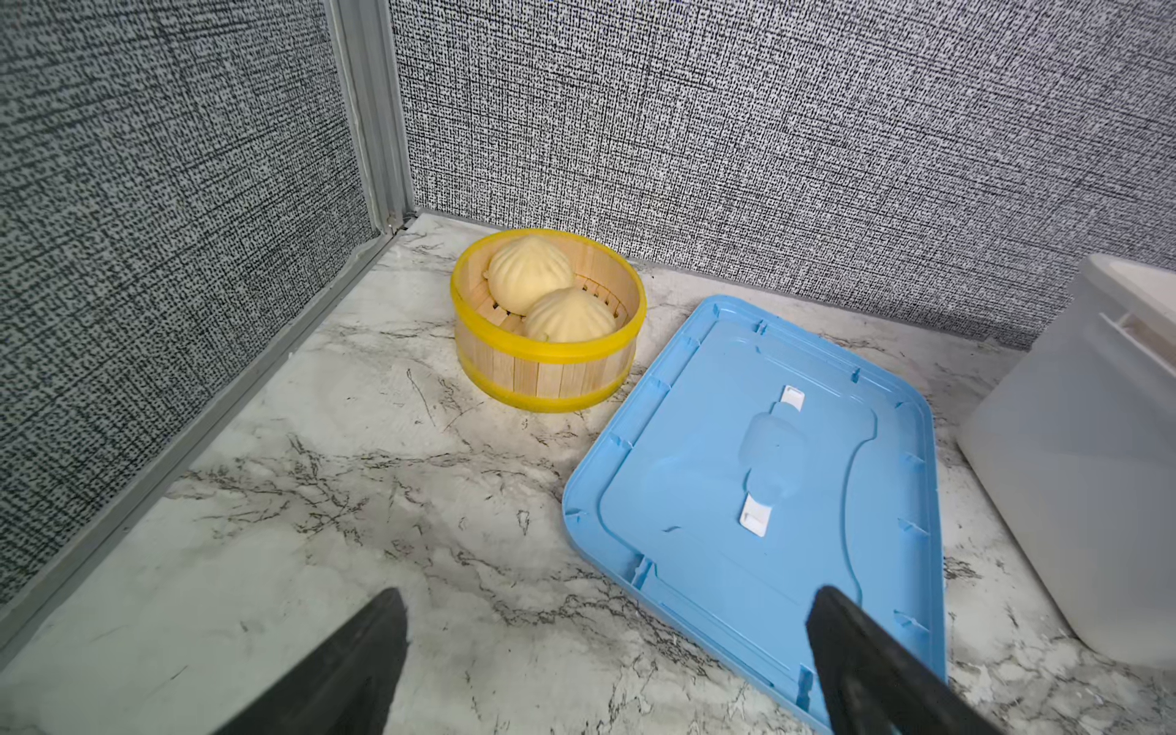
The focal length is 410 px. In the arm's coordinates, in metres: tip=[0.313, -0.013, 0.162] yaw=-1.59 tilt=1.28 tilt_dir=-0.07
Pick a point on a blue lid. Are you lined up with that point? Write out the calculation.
Blue lid: pixel (765, 435)
Spot straight below the gripper: (545, 731)
Error right in the image ≈ 0.169 m
Error up in the image ≈ 0.188 m
Image right, in the arm's axes = (cos(yaw), sin(yaw)) = (cos(-1.59), sin(-1.59)) = (-0.019, -1.000)
Image up, in the arm's axes = (-sin(yaw), cos(yaw)) = (1.000, -0.019)
Move = error right × image right + error up × image up = 0.169 × (-0.019, -1.000) + 0.188 × (1.000, -0.019) = (0.185, -0.173) m
New position = tip + move = (0.313, -0.013) + (0.185, -0.173) = (0.498, -0.186) m
Distance to move = √(0.185² + (-0.173)²) = 0.253 m
Lined up (within 0.02 m)? 0.253 ≥ 0.02, so no
